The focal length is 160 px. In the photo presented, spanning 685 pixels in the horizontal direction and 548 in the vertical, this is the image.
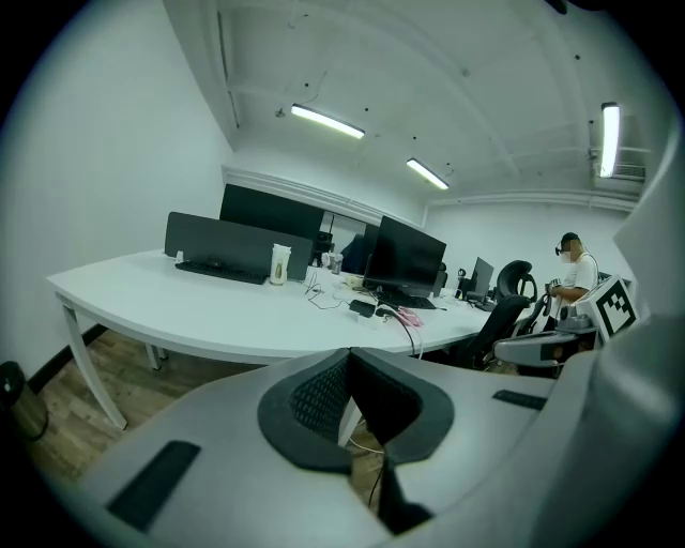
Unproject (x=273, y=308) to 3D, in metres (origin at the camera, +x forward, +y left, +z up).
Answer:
(0.514, 0.237, -0.127)

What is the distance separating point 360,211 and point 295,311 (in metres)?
3.560

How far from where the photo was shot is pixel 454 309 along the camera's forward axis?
1054 millimetres

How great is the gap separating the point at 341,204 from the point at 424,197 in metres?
2.519

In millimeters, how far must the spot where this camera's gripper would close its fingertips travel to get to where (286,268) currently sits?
723

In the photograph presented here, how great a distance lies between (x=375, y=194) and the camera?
3.672 metres

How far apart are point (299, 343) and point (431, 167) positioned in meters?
4.404

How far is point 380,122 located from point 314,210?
284.7 centimetres

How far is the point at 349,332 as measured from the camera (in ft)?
1.606

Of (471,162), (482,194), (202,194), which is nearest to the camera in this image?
(202,194)

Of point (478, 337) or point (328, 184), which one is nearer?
point (478, 337)

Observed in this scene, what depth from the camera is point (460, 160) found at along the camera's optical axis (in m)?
2.578

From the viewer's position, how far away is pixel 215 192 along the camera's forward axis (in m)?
2.323

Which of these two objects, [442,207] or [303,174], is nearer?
[303,174]

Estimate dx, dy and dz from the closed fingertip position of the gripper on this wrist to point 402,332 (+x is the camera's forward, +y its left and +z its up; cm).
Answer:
(45.5, -21.6, -17.6)

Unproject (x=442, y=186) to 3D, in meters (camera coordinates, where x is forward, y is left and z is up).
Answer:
(2.990, -2.181, 1.867)

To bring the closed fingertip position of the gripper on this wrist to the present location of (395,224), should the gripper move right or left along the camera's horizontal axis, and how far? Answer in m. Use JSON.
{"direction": "right", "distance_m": 0.277}

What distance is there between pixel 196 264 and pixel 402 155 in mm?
4089

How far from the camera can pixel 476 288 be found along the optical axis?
4.348 feet

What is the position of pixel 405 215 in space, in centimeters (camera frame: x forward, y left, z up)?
(409.0, -167.0, 151.4)

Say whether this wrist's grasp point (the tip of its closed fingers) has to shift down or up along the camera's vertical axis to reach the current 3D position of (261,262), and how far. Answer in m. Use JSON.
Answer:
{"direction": "up", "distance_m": 0.099}

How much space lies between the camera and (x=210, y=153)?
5.745ft

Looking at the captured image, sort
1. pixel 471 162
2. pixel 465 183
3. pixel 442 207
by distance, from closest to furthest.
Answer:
pixel 471 162 → pixel 465 183 → pixel 442 207

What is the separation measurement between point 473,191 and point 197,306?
496.6 cm

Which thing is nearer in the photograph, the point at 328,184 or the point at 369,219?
the point at 328,184

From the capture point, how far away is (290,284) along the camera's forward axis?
82.5cm

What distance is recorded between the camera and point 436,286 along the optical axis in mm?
1289
